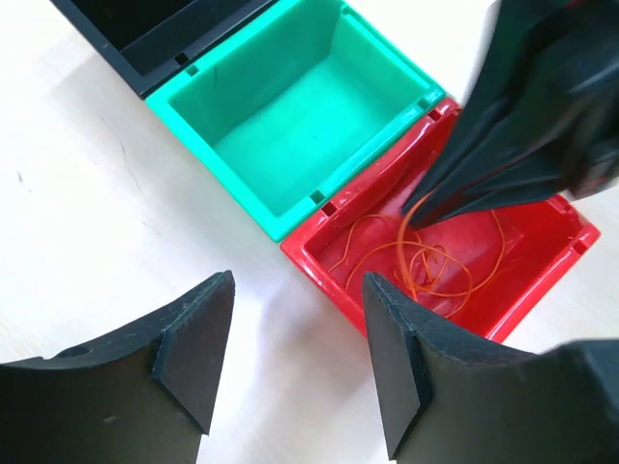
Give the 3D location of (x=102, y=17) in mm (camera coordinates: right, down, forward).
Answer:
(-162, -169, 288)

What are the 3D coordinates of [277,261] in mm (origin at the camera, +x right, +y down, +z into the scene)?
(-26, 18, 280)

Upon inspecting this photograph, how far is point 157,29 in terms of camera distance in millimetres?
321

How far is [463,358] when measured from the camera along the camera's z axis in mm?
66

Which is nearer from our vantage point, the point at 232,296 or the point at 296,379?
the point at 232,296

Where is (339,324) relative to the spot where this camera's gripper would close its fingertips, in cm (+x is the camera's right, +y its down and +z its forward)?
(2.6, 4.6, 12.1)

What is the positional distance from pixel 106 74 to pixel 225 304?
27.4 cm

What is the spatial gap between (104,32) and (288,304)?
0.847ft

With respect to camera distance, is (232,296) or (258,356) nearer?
(232,296)

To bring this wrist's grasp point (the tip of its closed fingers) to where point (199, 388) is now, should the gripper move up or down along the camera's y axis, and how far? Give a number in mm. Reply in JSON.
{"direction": "down", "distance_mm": 27}

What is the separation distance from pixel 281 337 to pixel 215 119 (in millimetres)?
163

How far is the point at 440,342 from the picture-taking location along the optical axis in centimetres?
7.9

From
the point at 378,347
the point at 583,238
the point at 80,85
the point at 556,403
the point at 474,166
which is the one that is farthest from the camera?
the point at 80,85

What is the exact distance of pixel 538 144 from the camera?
5.84 inches

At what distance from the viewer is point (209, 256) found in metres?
0.28

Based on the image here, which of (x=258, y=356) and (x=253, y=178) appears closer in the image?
(x=258, y=356)

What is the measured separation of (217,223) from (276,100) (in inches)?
4.45

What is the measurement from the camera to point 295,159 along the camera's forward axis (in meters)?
0.30

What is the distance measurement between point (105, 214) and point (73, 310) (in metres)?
0.07

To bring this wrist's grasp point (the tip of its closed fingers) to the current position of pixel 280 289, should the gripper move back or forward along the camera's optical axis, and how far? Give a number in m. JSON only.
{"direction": "forward", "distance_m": 0.126}

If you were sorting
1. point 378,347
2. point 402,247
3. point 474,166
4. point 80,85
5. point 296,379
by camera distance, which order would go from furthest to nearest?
point 80,85
point 402,247
point 296,379
point 474,166
point 378,347

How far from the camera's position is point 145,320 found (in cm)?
9.5

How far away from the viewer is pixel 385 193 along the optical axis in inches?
10.78

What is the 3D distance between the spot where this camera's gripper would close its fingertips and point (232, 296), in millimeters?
28

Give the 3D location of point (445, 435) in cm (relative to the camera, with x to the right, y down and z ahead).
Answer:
(2.3, 3.5, 6.6)

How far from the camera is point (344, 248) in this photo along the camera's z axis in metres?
0.28

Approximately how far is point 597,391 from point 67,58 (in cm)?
40.0
